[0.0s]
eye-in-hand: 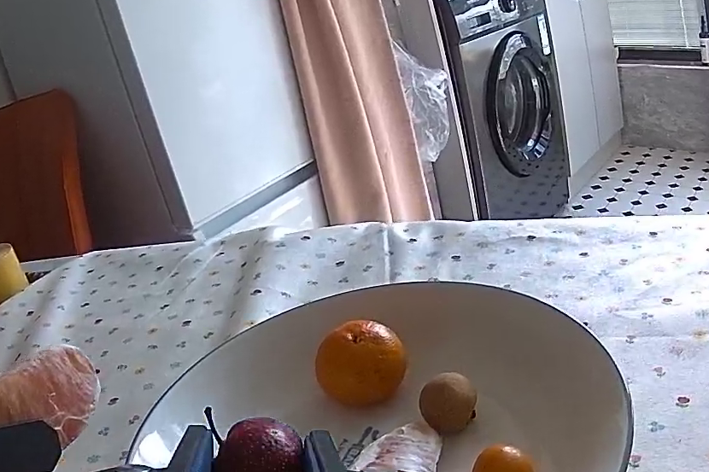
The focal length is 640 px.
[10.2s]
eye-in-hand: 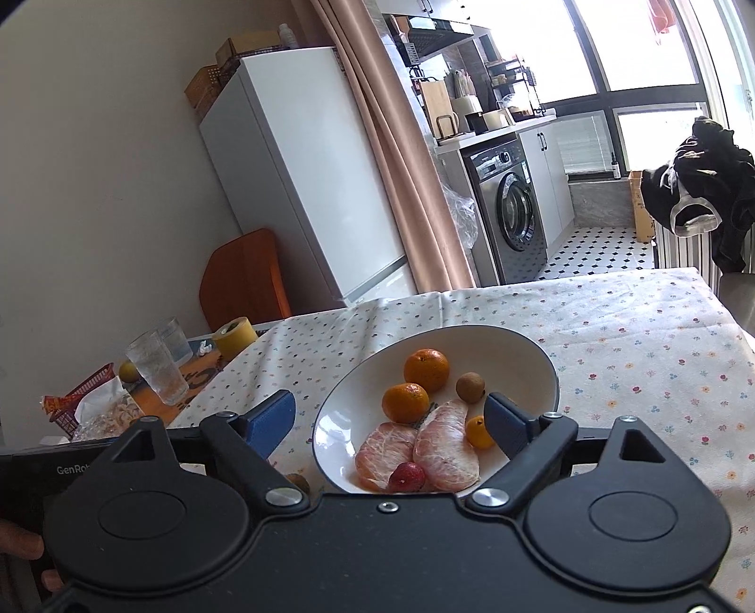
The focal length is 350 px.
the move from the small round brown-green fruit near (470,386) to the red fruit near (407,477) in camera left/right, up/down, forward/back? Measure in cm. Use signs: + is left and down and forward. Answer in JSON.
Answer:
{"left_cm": 5.7, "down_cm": 4.5, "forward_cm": -7.6}
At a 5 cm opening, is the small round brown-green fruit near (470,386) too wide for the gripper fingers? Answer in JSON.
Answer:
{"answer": false}
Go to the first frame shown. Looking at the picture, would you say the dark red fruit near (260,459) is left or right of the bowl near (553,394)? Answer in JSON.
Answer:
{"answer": "left"}
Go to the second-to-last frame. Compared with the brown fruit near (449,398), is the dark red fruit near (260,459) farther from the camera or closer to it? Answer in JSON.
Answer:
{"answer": "closer"}
